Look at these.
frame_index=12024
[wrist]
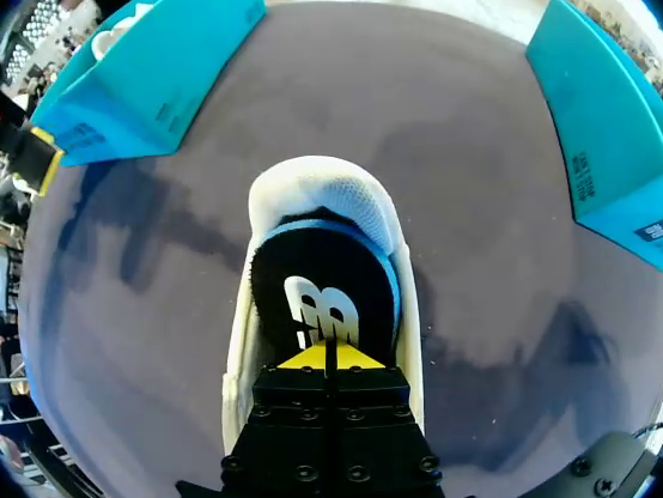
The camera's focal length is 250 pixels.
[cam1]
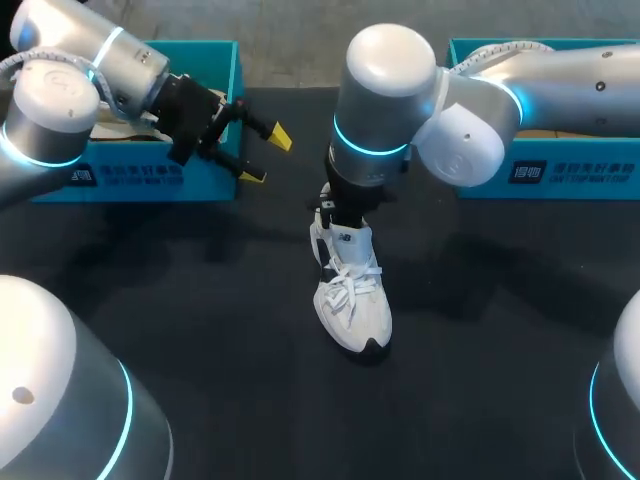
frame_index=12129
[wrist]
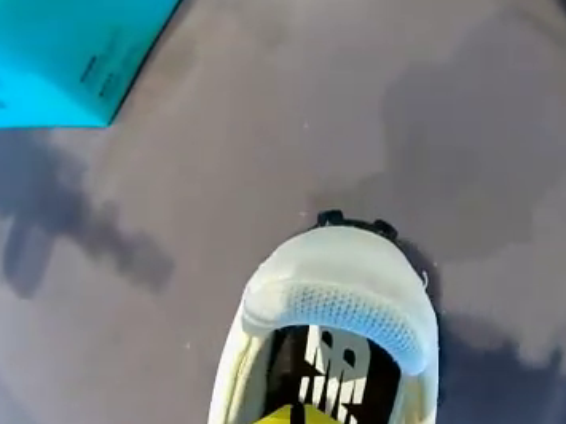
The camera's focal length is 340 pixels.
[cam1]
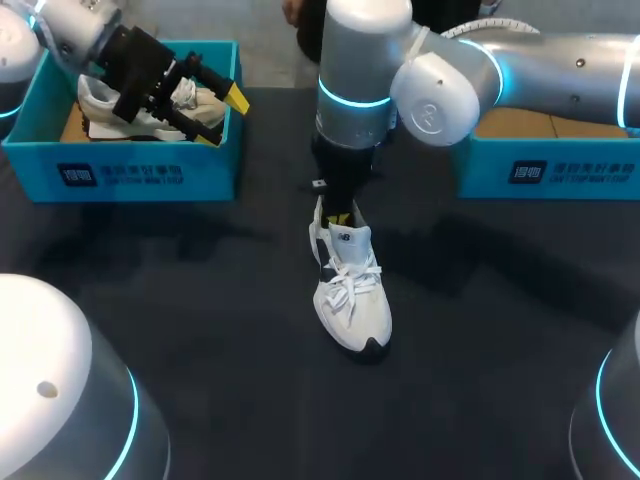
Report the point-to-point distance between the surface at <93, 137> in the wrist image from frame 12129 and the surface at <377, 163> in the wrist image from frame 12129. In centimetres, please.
about 20.1 centimetres

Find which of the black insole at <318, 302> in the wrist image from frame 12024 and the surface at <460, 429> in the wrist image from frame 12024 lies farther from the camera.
the surface at <460, 429> in the wrist image from frame 12024

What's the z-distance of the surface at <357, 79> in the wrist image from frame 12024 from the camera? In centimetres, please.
about 21.0 centimetres

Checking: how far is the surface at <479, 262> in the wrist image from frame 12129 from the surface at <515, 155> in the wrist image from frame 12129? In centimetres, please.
about 7.7 centimetres

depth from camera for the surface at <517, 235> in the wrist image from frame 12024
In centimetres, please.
about 16.8 centimetres

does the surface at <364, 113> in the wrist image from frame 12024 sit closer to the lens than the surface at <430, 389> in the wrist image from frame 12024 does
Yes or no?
no

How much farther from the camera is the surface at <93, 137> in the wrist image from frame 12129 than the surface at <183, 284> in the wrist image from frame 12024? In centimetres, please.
3.7 centimetres

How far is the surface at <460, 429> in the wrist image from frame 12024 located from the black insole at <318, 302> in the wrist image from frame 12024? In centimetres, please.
about 17.1 centimetres

